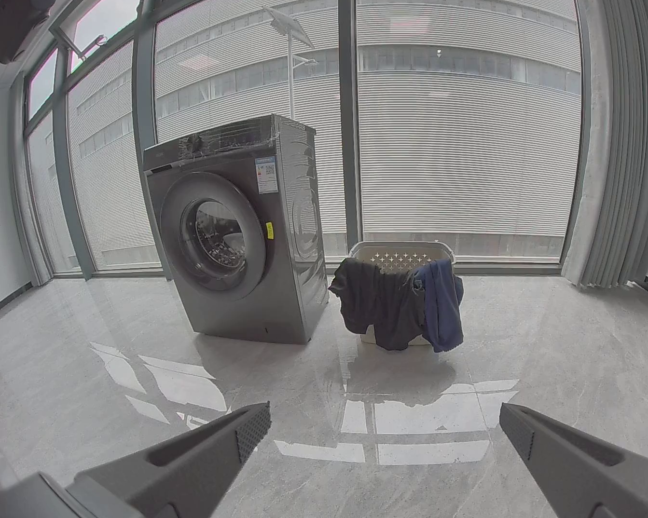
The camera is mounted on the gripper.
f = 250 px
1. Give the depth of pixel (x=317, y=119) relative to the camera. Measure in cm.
136.0 cm
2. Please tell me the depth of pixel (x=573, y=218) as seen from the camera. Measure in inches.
44.3 in
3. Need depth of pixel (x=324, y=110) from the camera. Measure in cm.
133.2 cm
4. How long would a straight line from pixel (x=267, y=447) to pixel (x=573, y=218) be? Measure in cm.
200.6 cm
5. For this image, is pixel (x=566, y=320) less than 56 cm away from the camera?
no
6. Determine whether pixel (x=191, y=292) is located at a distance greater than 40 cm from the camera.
yes
